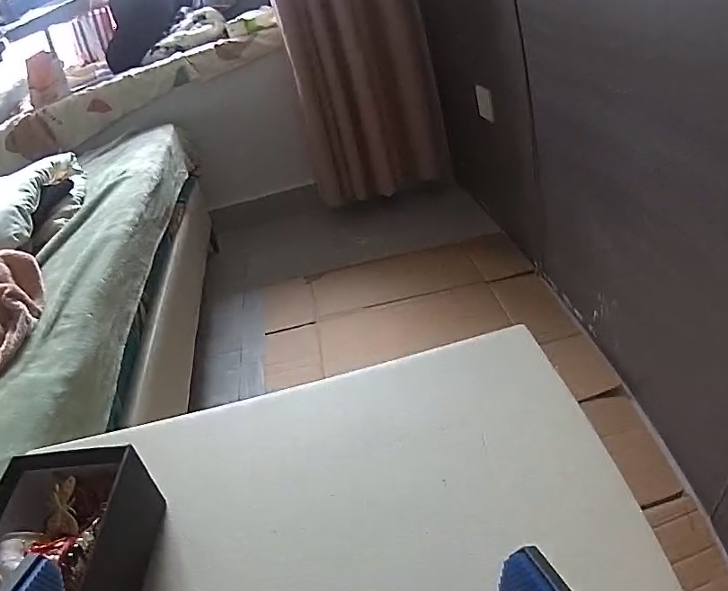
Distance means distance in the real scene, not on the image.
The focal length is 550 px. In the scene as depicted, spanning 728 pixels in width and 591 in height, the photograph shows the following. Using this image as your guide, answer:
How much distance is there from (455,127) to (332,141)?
39.5 centimetres

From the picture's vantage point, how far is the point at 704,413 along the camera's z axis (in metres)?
0.701

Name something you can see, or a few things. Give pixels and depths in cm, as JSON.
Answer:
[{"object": "box", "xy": [93, 570], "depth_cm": 24.0}]

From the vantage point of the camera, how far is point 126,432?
1.357ft

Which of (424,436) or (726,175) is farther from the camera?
(726,175)

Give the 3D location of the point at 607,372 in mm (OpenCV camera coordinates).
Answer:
(481, 131, 1006)

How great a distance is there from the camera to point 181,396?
0.956m

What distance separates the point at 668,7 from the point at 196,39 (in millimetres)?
1555

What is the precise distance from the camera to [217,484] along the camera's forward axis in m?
0.354

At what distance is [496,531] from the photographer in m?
0.286

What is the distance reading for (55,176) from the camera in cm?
106.1

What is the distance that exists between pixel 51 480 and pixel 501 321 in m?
1.024

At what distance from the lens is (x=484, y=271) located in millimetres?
1395

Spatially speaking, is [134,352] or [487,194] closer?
[134,352]

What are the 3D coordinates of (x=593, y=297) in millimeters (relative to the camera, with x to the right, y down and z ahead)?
(463, -10, 1048)

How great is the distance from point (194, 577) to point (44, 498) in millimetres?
134

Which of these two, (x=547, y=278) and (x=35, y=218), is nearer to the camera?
(x=35, y=218)

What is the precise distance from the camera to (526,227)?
1.354 m
